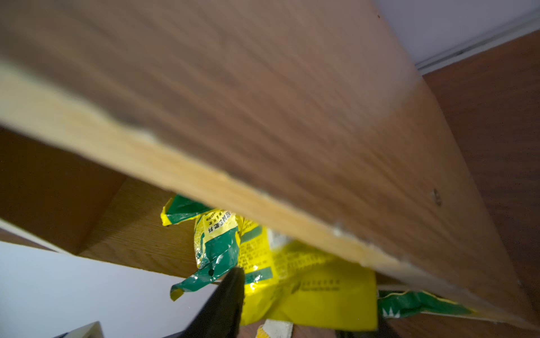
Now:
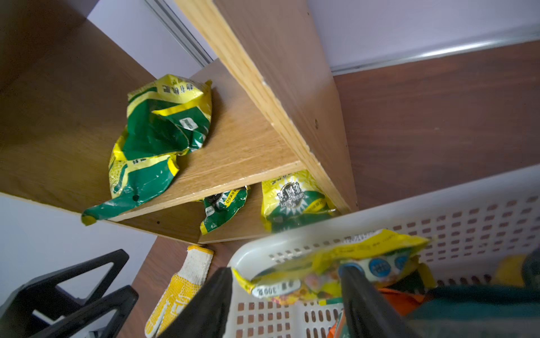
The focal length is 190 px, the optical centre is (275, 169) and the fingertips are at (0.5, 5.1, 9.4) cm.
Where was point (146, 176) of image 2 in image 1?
[220, 245]
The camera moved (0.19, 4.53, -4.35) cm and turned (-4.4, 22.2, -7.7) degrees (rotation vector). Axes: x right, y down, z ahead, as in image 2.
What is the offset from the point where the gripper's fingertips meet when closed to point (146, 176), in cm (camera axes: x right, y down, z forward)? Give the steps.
Match in image 1: (220, 245)
Lens distortion: small, but non-square pixels can throw off triangulation
Estimated depth ≈ 23.1 cm
Right of the camera = (x - centre x) × depth / focal length = (146 - 275) × 23.1 / 190 = -15.7 cm
Down from the camera = (y - centre y) × depth / focal length = (176 - 169) × 23.1 / 190 = 0.9 cm
From the fingertips = (right, down, depth) - fingertips = (-15.7, 0.9, 23.1) - (0.5, 5.1, 9.4) = (-16.2, -4.2, 13.7) cm
Would closing now pinch that exact spot? no
